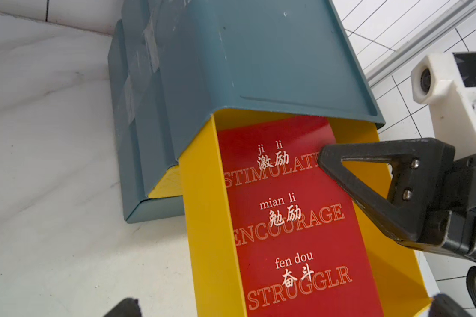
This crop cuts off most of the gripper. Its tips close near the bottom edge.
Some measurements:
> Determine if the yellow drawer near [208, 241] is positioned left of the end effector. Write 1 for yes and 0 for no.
1
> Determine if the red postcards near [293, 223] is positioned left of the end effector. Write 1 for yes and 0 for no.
0
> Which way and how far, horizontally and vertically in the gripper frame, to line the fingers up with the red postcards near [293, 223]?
right 1.2 cm, down 4.9 cm
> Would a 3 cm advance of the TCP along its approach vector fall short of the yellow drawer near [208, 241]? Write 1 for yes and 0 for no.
1
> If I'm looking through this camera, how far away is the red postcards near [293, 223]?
19.9 cm
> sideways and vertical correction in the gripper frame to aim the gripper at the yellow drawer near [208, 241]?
left 3.9 cm, down 3.6 cm
